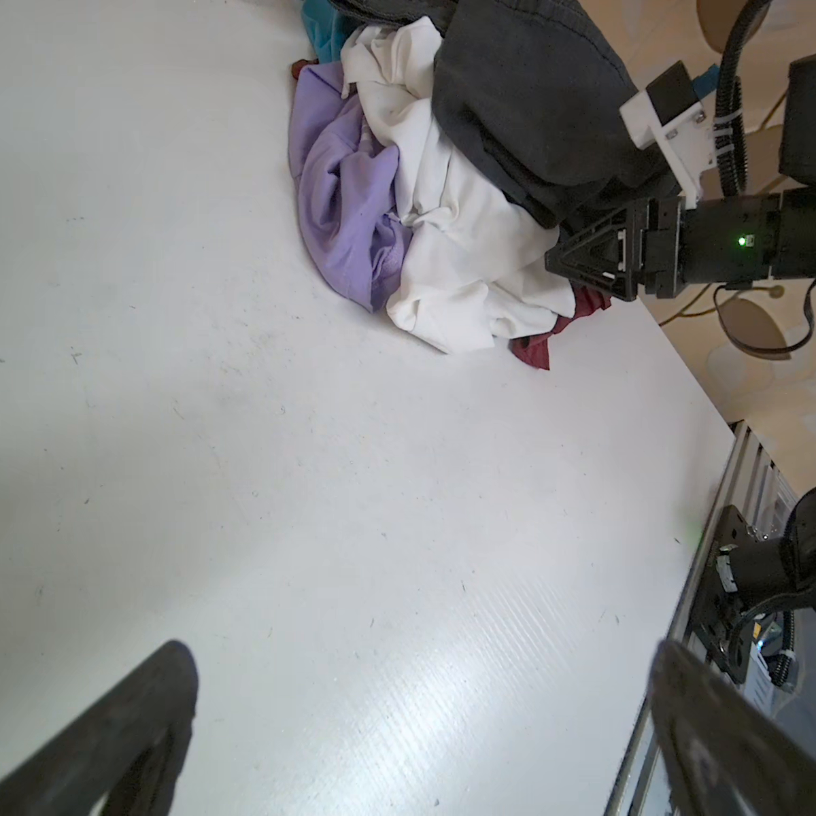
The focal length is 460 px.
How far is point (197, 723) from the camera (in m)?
0.20
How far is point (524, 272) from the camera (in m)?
0.43
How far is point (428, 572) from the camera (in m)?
0.30
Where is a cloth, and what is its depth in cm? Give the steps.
Pixel: (342, 168)
Opposite edges: (297, 194), (394, 181)
Span in the image = √((394 − 297)² + (194 − 181)²) = 98 px
Actual span ≈ 7.7 cm
Depth = focal length × actual span ÷ span in the image = 460 × 7.7 ÷ 98 = 36.1 cm
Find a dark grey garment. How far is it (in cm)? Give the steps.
Pixel: (532, 80)
Opposite edges: (454, 143), (626, 71)
Span in the image = √((626 − 454)² + (143 − 71)²) = 186 px
Actual span ≈ 16.6 cm
Depth = focal length × actual span ÷ span in the image = 460 × 16.6 ÷ 186 = 41.1 cm
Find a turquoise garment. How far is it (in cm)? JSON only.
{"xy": [328, 26], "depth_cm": 45.8}
